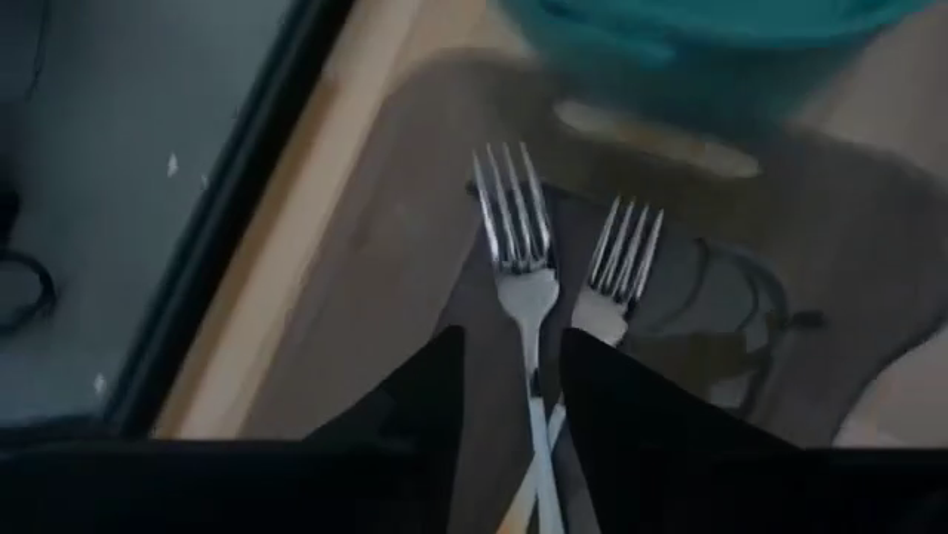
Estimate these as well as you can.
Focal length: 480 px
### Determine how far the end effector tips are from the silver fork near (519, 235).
roughly 9.7 cm

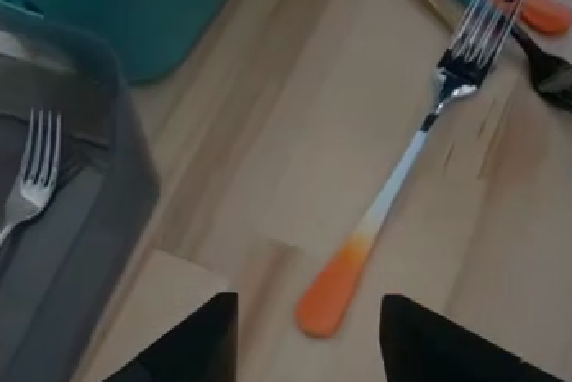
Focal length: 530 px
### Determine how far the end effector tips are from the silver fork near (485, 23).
roughly 24.2 cm

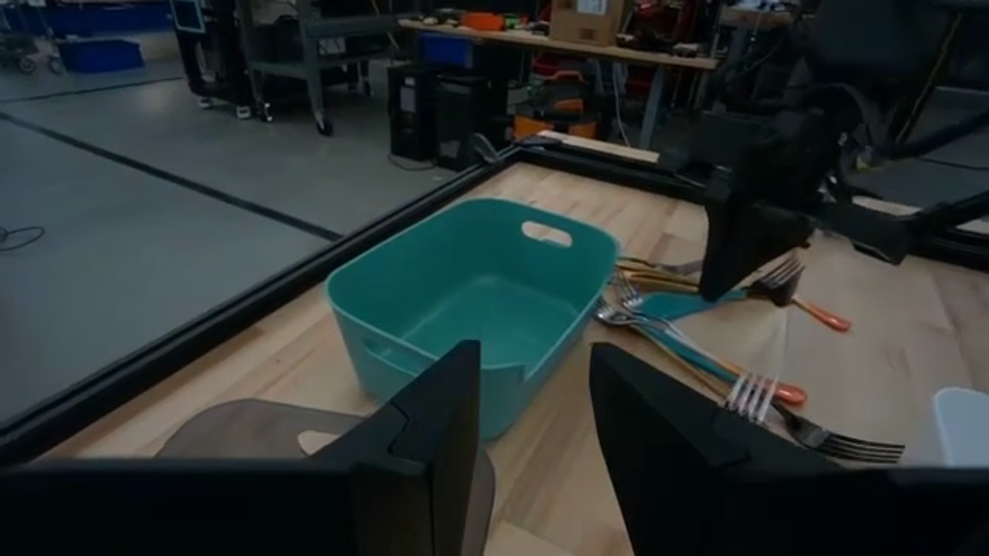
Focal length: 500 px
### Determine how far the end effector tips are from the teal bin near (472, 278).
roughly 35.4 cm

